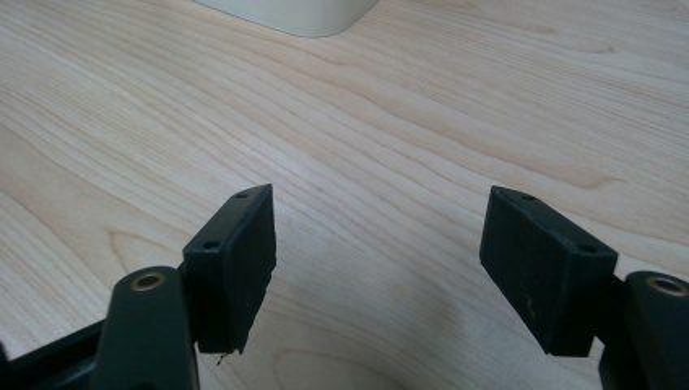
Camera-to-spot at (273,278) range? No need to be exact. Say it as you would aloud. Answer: Twelve centimetres.
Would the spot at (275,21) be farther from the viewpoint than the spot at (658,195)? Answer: Yes.
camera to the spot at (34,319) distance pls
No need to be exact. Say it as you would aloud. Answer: Eleven centimetres.
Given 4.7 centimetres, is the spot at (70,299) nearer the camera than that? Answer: No.
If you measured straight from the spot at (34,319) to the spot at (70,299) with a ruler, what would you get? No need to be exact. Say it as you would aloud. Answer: One centimetre.
